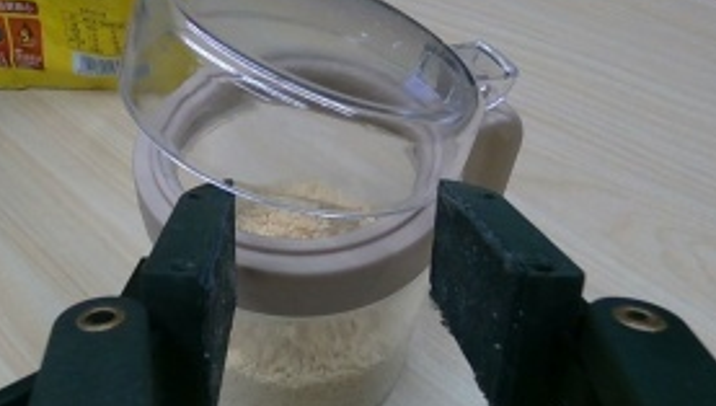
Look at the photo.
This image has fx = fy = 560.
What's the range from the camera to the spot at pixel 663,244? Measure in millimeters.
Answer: 250 mm
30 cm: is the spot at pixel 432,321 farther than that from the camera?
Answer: no
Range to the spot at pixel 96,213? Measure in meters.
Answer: 0.230 m
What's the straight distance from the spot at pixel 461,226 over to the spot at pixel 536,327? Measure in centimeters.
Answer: 2.1 cm
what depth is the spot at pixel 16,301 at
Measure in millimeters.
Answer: 198 mm
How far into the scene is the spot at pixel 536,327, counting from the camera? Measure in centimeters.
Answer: 7.6 cm
